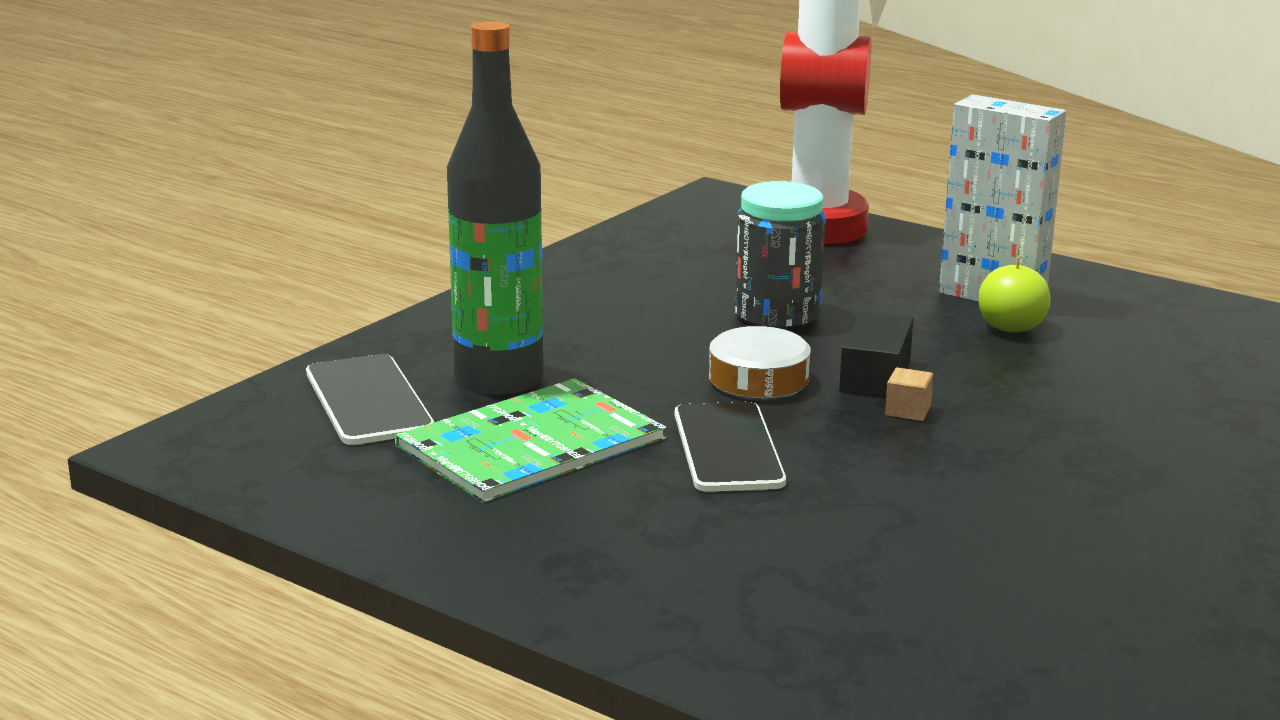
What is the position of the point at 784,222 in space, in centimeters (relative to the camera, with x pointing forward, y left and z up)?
(158.1, -12.8, 12.2)

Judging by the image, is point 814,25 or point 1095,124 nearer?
point 814,25

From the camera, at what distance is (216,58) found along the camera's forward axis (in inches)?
203.84

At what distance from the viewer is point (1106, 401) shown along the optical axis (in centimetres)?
148.7

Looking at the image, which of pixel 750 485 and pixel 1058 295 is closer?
pixel 750 485

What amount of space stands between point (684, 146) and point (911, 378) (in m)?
3.009

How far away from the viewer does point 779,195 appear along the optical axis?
5.253 ft

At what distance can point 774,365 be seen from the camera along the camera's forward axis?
1.468 metres

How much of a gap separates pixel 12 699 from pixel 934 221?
91.46 inches

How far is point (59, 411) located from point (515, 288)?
5.756ft

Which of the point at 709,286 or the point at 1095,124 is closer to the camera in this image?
the point at 709,286

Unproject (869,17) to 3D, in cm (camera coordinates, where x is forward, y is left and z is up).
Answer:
(565.8, -72.6, 108.3)

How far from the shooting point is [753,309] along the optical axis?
63.71 inches

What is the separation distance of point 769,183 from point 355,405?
441 millimetres

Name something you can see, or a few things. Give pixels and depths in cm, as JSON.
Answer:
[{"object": "cube", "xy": [909, 394], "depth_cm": 144.2}, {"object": "phone", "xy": [367, 398], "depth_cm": 146.0}]

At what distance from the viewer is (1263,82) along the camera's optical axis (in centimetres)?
430.6

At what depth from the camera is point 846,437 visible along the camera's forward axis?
1420 millimetres

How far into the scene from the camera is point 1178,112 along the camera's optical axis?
14.988 feet
